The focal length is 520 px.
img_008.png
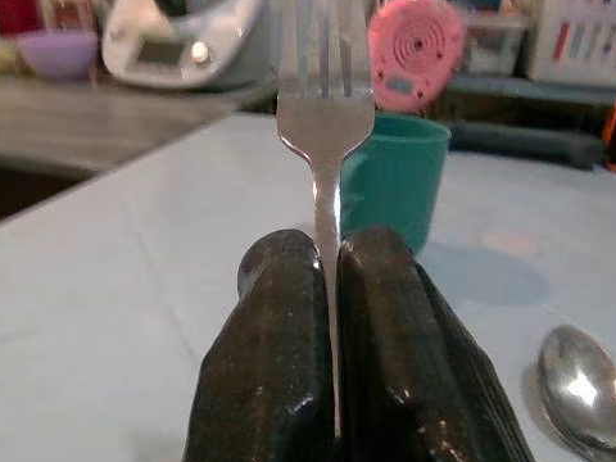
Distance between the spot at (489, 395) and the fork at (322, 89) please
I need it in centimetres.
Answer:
8.4 centimeters
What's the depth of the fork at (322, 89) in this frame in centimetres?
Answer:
12.5 centimeters
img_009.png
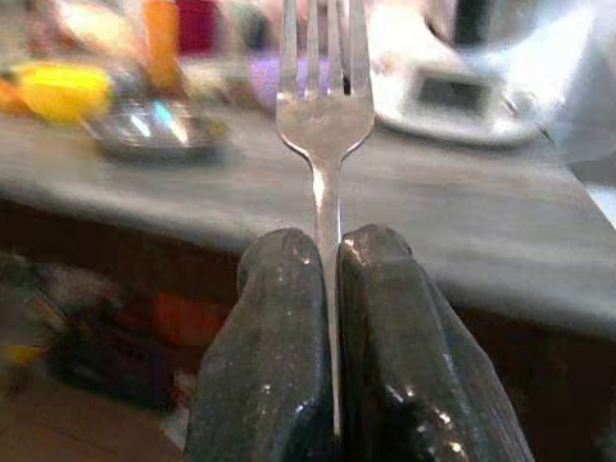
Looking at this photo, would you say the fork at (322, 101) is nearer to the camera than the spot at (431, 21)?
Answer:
yes
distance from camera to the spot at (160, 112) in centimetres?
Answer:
59.7 centimeters
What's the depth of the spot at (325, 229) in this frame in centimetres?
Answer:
10.3 centimeters
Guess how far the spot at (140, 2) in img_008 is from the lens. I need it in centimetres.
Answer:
94.5 centimeters
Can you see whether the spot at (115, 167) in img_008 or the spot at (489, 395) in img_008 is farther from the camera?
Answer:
the spot at (115, 167) in img_008
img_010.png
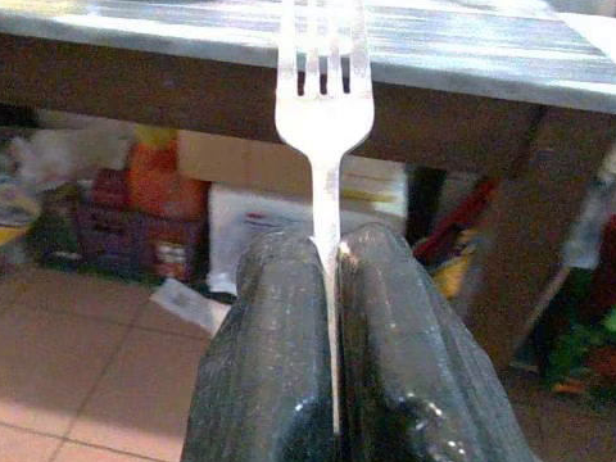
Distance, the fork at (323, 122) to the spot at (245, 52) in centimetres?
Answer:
30.7 centimeters
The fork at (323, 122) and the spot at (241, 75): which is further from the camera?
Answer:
the spot at (241, 75)
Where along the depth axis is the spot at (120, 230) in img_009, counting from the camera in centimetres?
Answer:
41.3 centimeters
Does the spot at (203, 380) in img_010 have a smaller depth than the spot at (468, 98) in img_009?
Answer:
yes
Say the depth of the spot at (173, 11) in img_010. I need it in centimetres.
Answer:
45.5 centimeters
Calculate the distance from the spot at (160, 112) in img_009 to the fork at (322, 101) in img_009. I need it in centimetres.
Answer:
51.6 centimeters
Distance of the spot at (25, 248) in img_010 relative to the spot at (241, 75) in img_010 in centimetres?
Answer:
101.0 centimeters
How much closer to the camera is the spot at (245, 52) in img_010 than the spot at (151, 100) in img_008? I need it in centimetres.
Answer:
42.4 centimeters
